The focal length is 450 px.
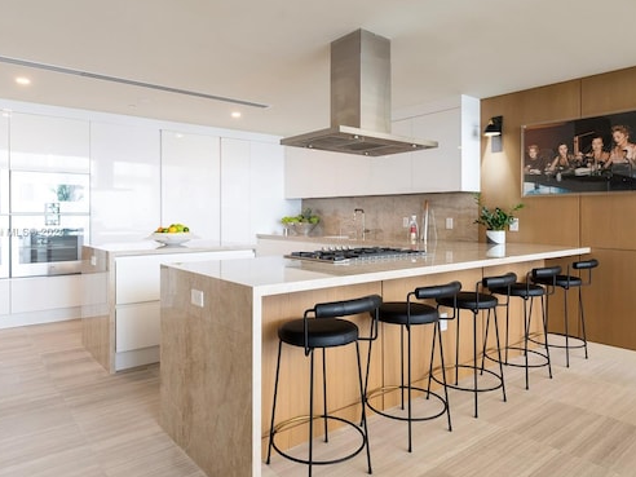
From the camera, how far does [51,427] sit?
7.95 feet

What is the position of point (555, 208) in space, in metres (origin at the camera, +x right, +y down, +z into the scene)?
(2.09, -0.26, 4.00)

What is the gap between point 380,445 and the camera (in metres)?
2.25

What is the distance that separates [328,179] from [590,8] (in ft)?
11.9

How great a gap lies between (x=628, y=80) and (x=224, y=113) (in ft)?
12.3

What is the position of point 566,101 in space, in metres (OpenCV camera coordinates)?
(2.12, -1.17, 3.85)

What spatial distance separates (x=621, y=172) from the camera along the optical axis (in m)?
3.55

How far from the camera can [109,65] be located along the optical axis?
3.40m

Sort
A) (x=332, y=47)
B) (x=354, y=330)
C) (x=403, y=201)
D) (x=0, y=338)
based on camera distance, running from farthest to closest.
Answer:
1. (x=403, y=201)
2. (x=0, y=338)
3. (x=332, y=47)
4. (x=354, y=330)

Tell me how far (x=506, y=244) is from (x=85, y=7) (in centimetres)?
362

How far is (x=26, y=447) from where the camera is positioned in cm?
221

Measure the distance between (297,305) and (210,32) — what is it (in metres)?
1.83

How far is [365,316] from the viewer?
254cm

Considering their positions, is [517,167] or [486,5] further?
[517,167]

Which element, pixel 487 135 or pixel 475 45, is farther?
pixel 487 135

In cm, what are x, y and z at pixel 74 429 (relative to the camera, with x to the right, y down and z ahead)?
(-130, 102, 240)

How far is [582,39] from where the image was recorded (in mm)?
2941

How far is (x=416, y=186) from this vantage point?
185 inches

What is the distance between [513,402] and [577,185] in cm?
205

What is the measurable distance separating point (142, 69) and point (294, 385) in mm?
2718

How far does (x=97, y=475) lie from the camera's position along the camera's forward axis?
199cm

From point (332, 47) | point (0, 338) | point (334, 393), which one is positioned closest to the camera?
point (334, 393)

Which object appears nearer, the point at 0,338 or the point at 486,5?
the point at 486,5
